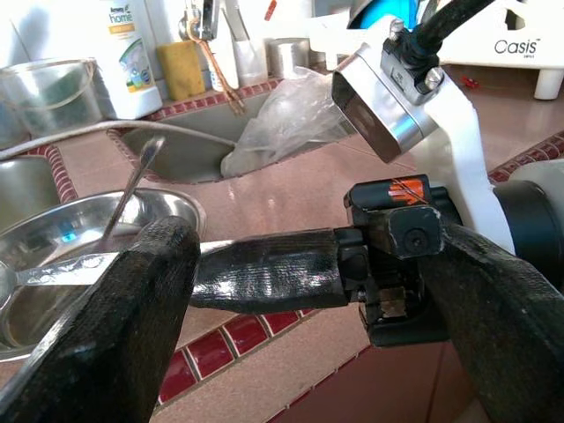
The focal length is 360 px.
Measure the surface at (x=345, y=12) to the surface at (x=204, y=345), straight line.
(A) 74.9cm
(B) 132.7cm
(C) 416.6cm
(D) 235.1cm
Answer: (A)
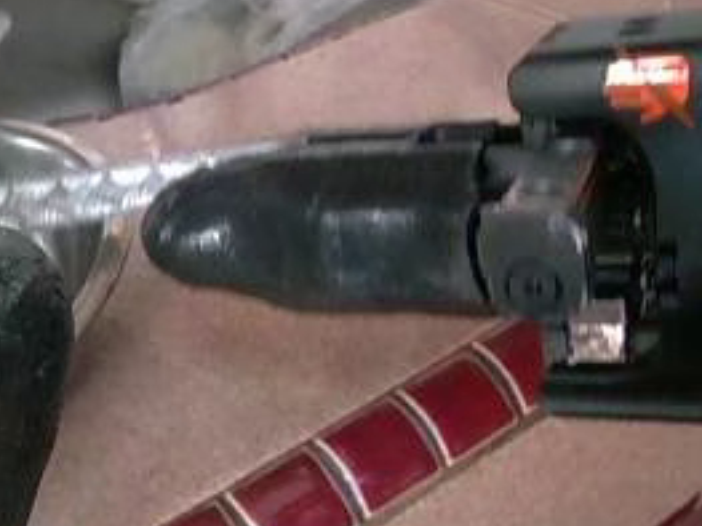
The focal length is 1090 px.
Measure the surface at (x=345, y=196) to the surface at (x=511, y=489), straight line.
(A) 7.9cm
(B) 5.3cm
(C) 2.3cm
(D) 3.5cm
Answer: (A)
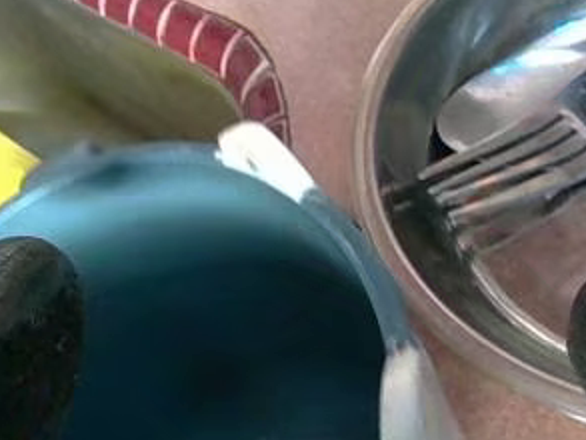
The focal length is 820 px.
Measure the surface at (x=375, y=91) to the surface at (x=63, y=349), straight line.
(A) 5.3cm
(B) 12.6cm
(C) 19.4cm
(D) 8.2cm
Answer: (B)
